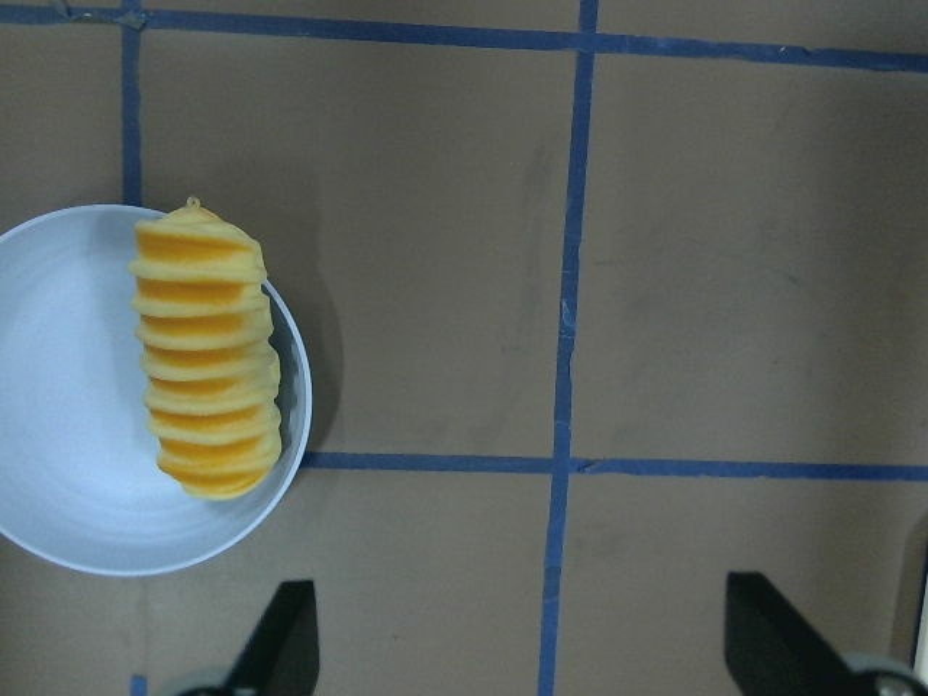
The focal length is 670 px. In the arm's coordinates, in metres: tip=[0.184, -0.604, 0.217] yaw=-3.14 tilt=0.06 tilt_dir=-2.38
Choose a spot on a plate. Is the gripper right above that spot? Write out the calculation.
Plate: at (89, 500)
Going straight down, the gripper lands at: (470, 420)
Gap right in the image ≈ -0.221 m
Gap up in the image ≈ -0.041 m
Image right, in the arm's axes = (cos(yaw), sin(yaw)) = (cos(-3.14), sin(-3.14)) = (-1.000, -0.002)
Image up, in the arm's axes = (-sin(yaw), cos(yaw)) = (0.002, -1.000)
Move = gap right * image right + gap up * image up = -0.221 * (-1.000, -0.002) + (-0.041) * (0.002, -1.000) = (0.221, 0.041) m
New position = tip + move = (0.184, -0.604) + (0.221, 0.041) = (0.405, -0.563) m
Distance to move = sqrt(0.221^2 + 0.041^2) = 0.225 m
Lined up (within 0.02 m)? 0.225 >= 0.02, so no
